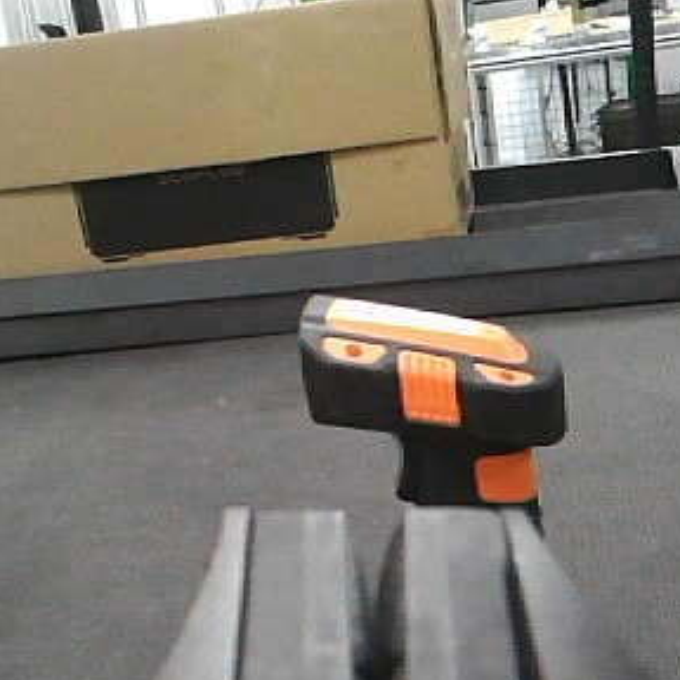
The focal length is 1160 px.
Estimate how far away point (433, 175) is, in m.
1.082
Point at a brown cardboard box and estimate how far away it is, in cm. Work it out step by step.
Location: (282, 128)
Opposite edges: (194, 22), (219, 255)
Span in pixels = √((219 - 194)² + (255 - 22)²) = 234 px
True span ≈ 22.0 cm
Distance from the camera = focal length · true span / span in pixels = 1160 · 22.0 / 234 = 109.1 cm
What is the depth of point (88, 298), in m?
1.126
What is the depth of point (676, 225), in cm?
100.0
